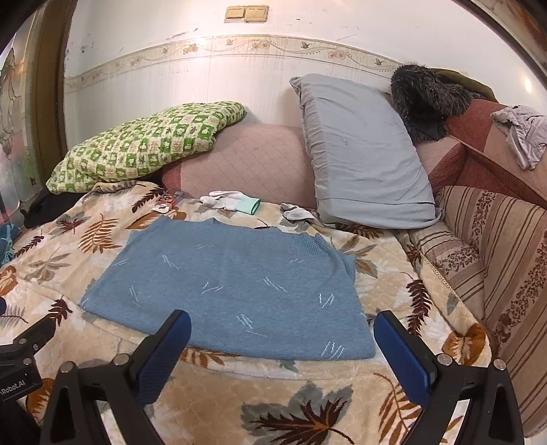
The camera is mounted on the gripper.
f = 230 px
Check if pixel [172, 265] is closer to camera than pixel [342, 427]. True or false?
False.
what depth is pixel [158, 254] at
~40.0 centimeters.
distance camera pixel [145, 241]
~42.8 centimeters.
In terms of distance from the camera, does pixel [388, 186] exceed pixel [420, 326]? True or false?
True.
